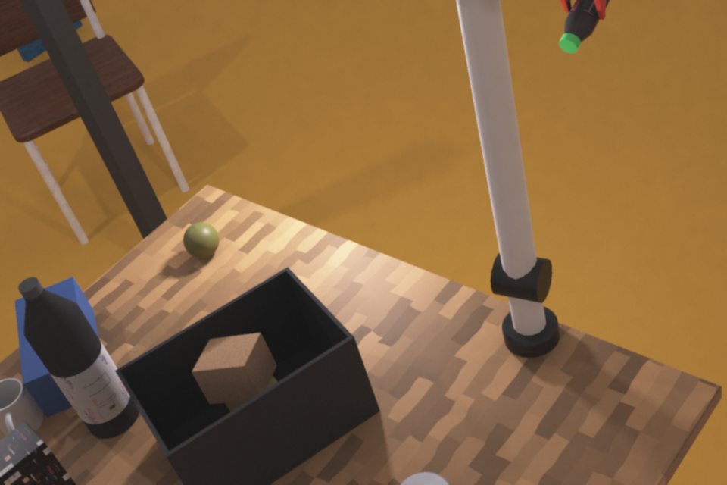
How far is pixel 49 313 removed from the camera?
4.572ft

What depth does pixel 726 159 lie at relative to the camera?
2.830 meters

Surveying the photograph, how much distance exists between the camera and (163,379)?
1466mm

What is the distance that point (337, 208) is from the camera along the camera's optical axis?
307.7 cm

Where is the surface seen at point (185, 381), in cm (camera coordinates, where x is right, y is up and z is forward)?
(-27.5, -21.4, 149.1)

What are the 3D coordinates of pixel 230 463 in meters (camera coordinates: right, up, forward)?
(-0.185, -0.307, 1.346)

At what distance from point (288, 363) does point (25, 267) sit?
76.14 inches

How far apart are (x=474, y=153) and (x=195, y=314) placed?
1.603 meters

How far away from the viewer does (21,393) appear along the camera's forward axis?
5.130 ft

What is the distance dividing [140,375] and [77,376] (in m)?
0.099

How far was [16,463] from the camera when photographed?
1194 millimetres

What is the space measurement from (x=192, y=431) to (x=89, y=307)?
0.386 metres

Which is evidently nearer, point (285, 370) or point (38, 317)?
point (38, 317)

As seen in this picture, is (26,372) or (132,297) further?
(132,297)

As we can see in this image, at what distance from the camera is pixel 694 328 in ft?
7.895

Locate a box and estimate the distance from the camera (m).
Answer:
(234, 368), 1.371 m

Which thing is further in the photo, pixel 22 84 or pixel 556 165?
pixel 22 84

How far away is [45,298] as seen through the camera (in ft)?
4.567

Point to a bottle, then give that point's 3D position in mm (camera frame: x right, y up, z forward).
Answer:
[579, 24], at (326, 329, 1460)
